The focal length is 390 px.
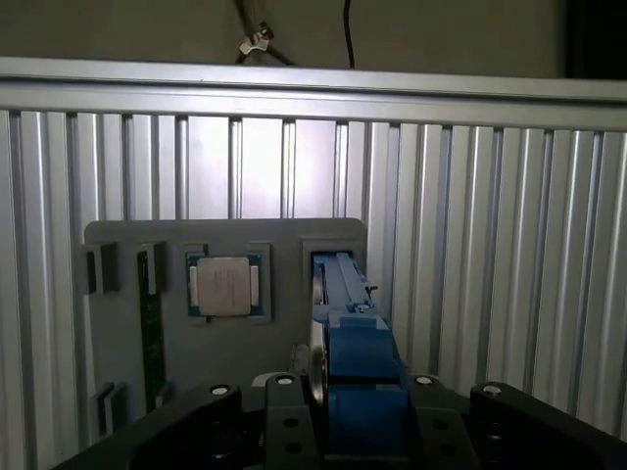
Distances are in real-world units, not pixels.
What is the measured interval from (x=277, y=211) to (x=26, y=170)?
183 millimetres

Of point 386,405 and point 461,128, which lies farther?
point 461,128

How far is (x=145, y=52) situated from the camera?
95.7cm

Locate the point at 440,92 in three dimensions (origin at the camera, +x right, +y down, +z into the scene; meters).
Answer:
(0.092, -0.107, 0.280)

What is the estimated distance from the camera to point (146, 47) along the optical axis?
0.957m

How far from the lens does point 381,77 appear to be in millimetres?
277

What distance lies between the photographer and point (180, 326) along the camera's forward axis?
284mm

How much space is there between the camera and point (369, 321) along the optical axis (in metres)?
0.123

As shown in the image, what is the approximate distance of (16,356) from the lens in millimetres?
290

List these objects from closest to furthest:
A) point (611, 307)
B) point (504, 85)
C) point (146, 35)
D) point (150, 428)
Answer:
point (150, 428), point (504, 85), point (611, 307), point (146, 35)

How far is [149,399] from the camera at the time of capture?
0.268 m

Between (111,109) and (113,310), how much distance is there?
0.475 feet

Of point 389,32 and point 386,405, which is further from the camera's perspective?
point 389,32

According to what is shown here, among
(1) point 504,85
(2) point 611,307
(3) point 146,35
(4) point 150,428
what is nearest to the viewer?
(4) point 150,428

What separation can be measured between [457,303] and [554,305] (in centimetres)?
7.8

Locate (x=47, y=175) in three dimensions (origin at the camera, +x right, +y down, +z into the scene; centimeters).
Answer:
(-19.2, -4.6, 27.6)

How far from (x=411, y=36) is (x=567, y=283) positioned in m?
0.885

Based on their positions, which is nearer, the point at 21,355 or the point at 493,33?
the point at 21,355

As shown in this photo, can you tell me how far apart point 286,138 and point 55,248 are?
188 mm

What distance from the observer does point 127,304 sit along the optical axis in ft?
0.923

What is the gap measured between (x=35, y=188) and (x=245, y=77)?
171 millimetres

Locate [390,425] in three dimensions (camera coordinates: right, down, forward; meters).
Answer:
(0.021, 0.052, 0.108)

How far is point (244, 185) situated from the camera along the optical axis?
0.924 ft
